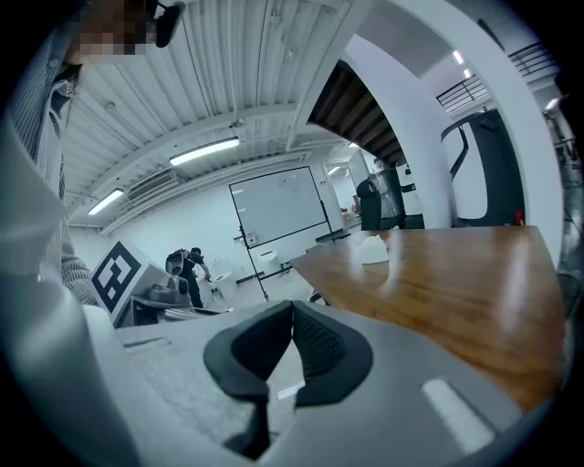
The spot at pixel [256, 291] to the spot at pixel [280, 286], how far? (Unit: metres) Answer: 0.49
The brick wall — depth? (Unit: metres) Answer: No brick wall in view
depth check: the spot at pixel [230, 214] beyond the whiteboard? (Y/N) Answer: Y
